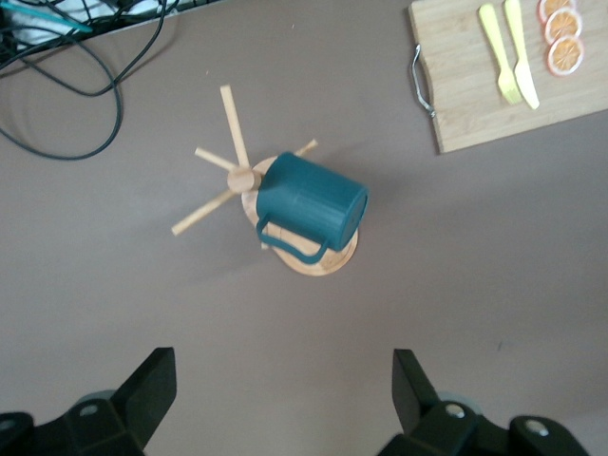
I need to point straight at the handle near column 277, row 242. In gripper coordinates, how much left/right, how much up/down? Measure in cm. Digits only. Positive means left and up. +2.0, +3.2
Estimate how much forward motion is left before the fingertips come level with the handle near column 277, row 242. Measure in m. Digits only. 0.224
